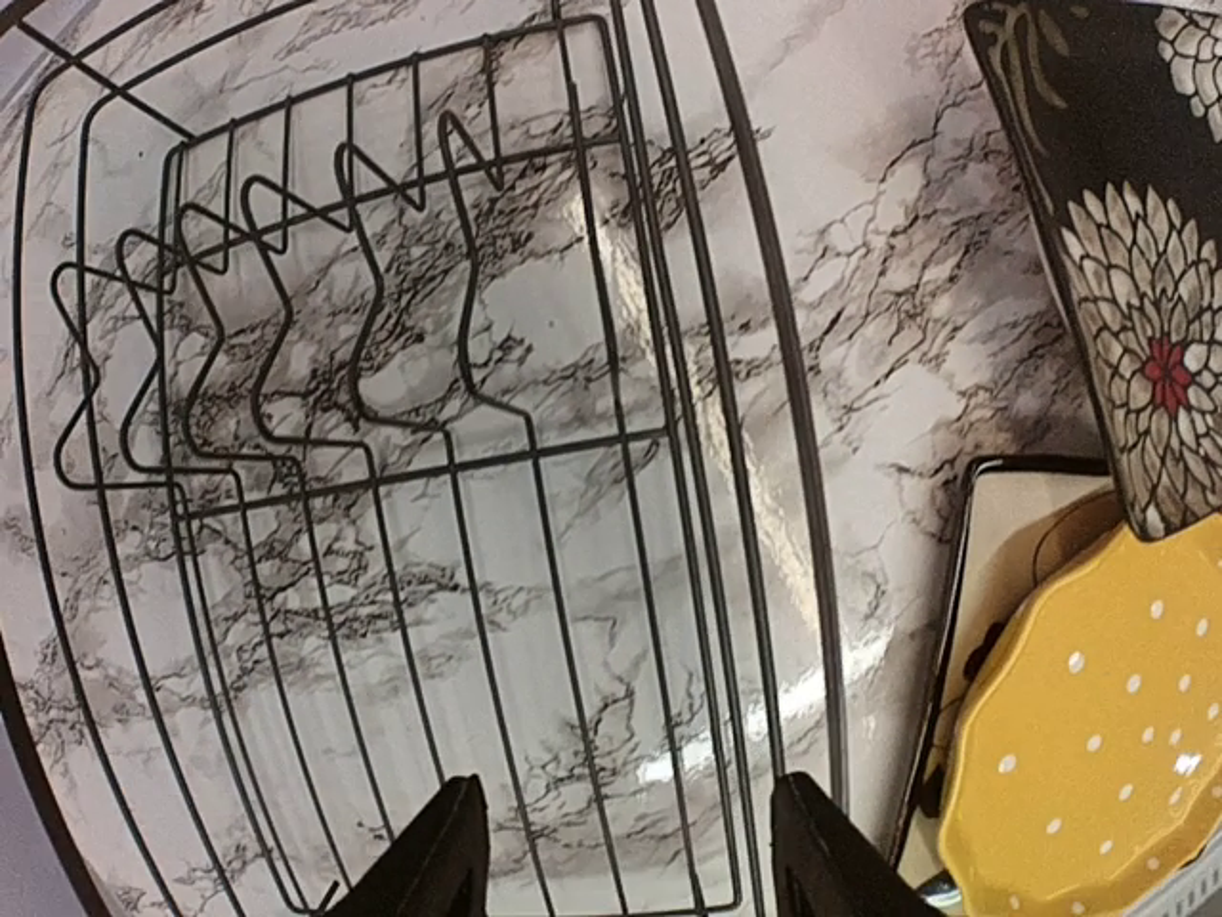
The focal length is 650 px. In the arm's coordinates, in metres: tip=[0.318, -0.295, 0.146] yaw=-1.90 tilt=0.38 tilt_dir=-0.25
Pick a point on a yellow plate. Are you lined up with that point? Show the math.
Yellow plate: pixel (1083, 793)
Spot straight below the gripper: (641, 603)
Gap right in the image ≈ 0.189 m
Gap up in the image ≈ -0.091 m
Image right, in the arm's axes = (cos(yaw), sin(yaw)) = (cos(-1.90), sin(-1.90)) = (-0.323, -0.946)
Image up, in the arm's axes = (-sin(yaw), cos(yaw)) = (0.946, -0.323)
Move = gap right × image right + gap up × image up = 0.189 × (-0.323, -0.946) + (-0.091) × (0.946, -0.323) = (-0.147, -0.149) m
New position = tip + move = (0.318, -0.295) + (-0.147, -0.149) = (0.171, -0.444) m
Distance to move = √((-0.147)² + (-0.149)²) = 0.209 m
Lined up (within 0.02 m)? 0.209 ≥ 0.02, so no
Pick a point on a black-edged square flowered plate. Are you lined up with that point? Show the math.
Black-edged square flowered plate: pixel (1104, 86)
Spot straight below the gripper: (641, 603)
Gap right in the image ≈ 0.181 m
Gap up in the image ≈ 0.192 m
Image right, in the arm's axes = (cos(yaw), sin(yaw)) = (cos(-1.90), sin(-1.90)) = (-0.323, -0.946)
Image up, in the arm's axes = (-sin(yaw), cos(yaw)) = (0.946, -0.323)
Move = gap right × image right + gap up × image up = 0.181 × (-0.323, -0.946) + 0.192 × (0.946, -0.323) = (0.123, -0.233) m
New position = tip + move = (0.318, -0.295) + (0.123, -0.233) = (0.441, -0.528) m
Distance to move = √(0.123² + (-0.233)²) = 0.263 m
Lined up (within 0.02 m)? 0.263 ≥ 0.02, so no
